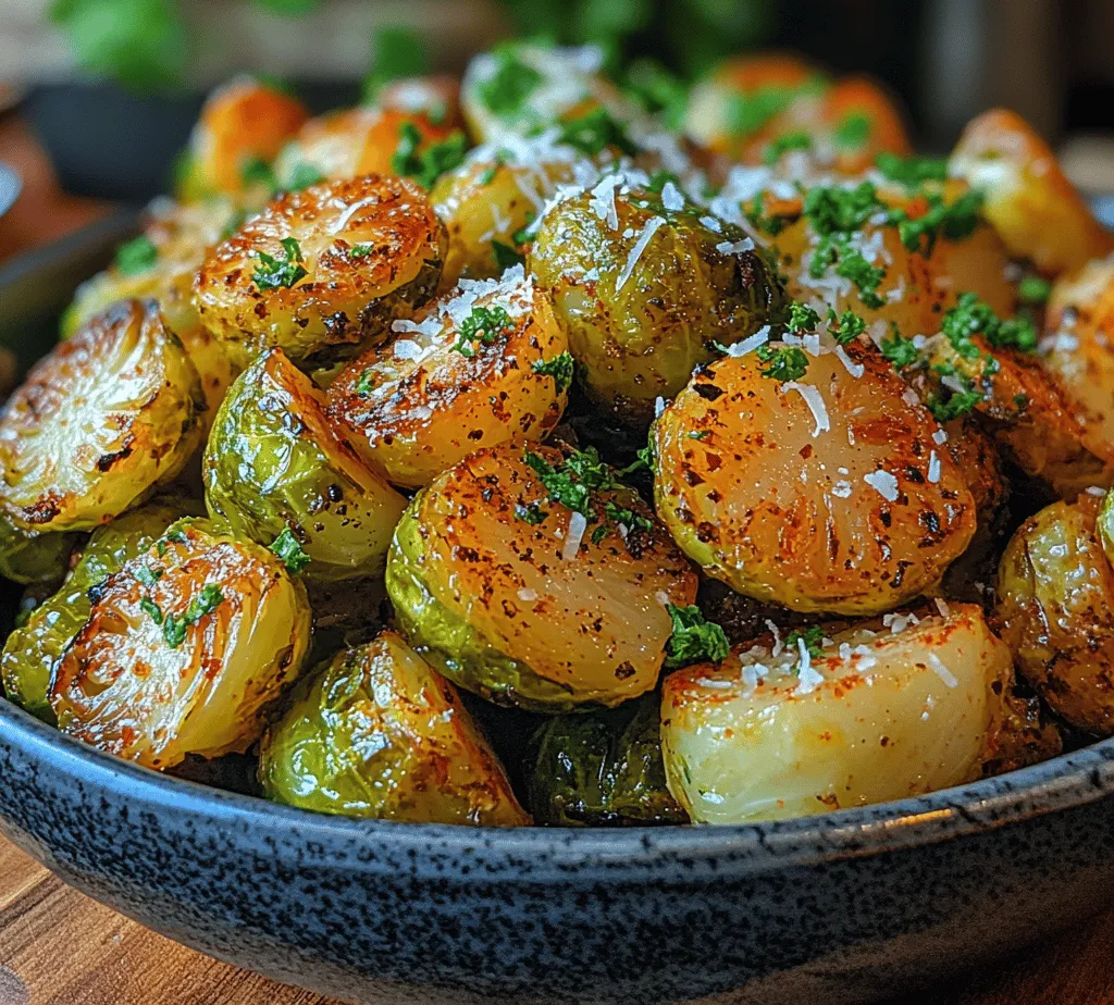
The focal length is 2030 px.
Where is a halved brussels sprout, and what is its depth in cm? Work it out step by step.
Location: (836, 718)
Edge pixels: (665, 758), (1010, 678)
Apparent span = √((1010 − 665)² + (758 − 678)²) = 354 px
Actual span ≈ 3.6 cm
Depth = focal length × actual span / apparent span = 2030 × 3.6 / 354 = 20.6 cm
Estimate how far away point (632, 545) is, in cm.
21.9
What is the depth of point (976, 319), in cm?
24.6
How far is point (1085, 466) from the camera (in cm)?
23.8
